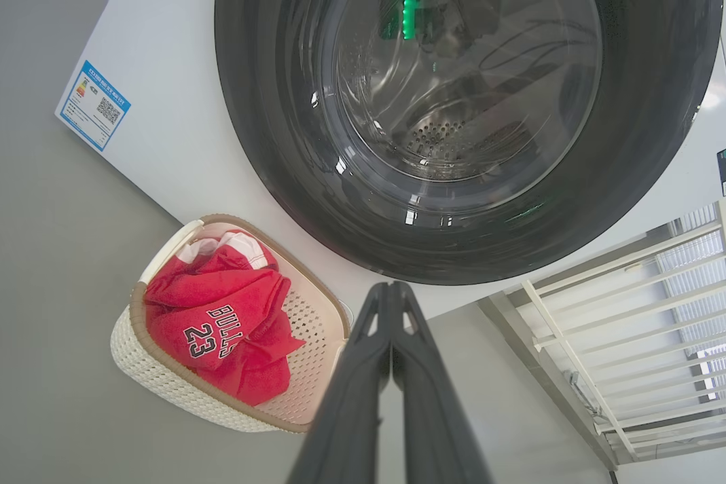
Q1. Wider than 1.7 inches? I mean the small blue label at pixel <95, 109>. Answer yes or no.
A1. Yes.

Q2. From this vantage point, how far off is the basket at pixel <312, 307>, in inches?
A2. About 22.2 inches.

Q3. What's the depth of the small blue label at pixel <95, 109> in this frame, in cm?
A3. About 43.4 centimeters.

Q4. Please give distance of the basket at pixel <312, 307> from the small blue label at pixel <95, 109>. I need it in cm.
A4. About 41.8 centimeters.

